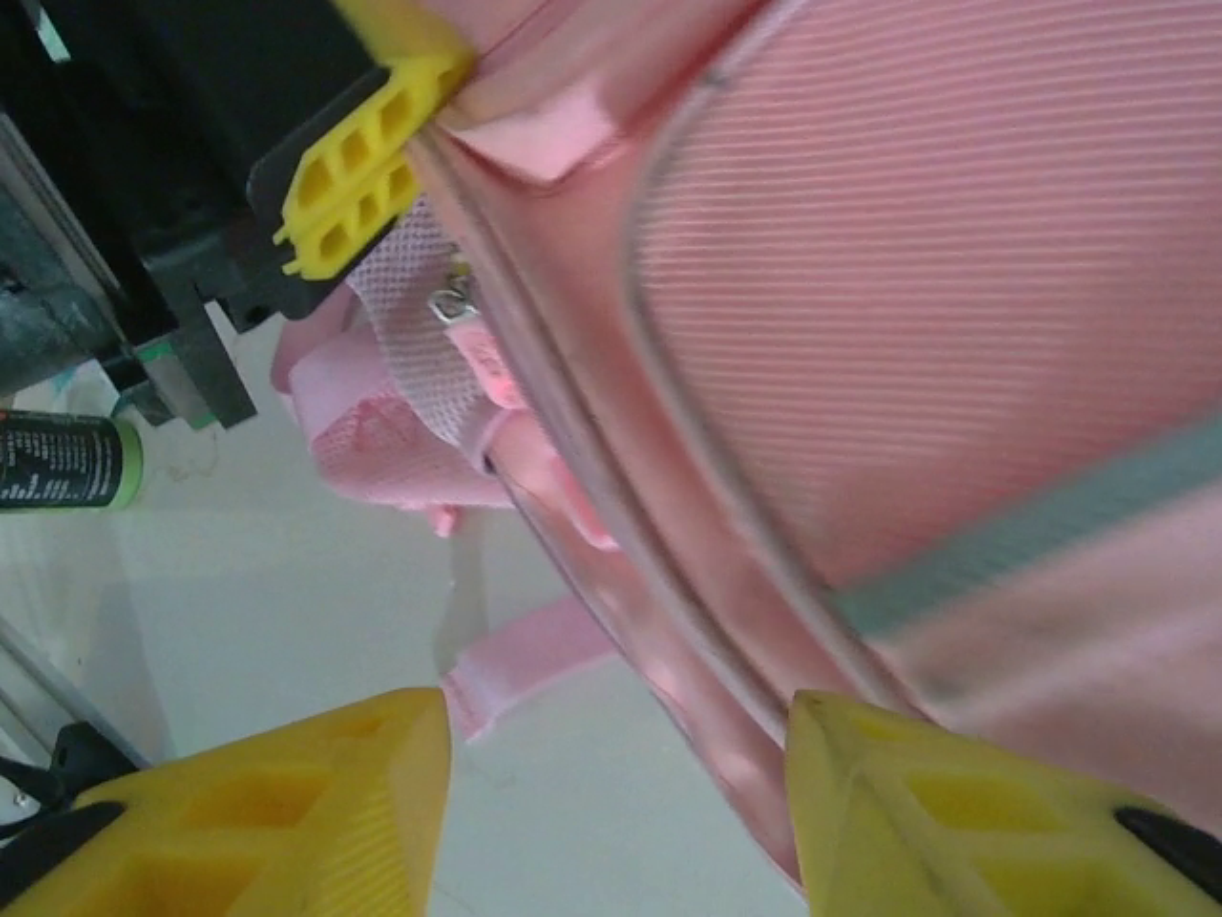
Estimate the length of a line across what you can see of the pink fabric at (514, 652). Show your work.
True span ~ 2.7 cm
Edges: (500, 627), (538, 692)
Span in pixels = sqrt((538 - 500)**2 + (692 - 627)**2) = 75 px
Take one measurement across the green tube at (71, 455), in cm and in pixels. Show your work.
True span ~ 4.5 cm
Edges: (71, 415), (71, 507)
Span in pixels = 507 - 415 = 92 px
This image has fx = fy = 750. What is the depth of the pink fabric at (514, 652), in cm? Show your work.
Depth = focal length * true span / span in pixels = 750 * 2.7 / 75 = 27.0 cm
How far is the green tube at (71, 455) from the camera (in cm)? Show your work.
Depth = focal length * true span / span in pixels = 750 * 4.5 / 92 = 36.7 cm
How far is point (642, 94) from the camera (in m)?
0.149
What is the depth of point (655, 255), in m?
0.152
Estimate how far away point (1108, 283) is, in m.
0.117
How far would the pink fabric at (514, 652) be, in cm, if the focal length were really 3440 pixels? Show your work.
Depth = focal length * true span / span in pixels = 3440 * 2.7 / 75 = 123.8 cm
